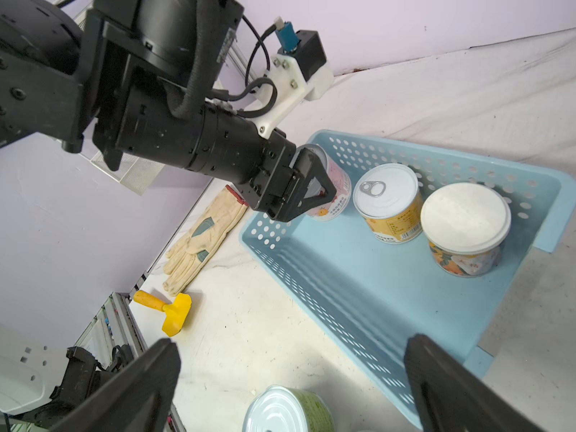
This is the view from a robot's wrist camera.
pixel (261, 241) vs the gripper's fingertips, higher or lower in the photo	Higher.
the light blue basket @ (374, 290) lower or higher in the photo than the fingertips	Higher.
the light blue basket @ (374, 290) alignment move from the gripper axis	Right 10 centimetres; down 13 centimetres.
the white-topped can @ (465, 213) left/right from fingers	Right 16 centimetres.
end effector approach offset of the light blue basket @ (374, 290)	17 centimetres.
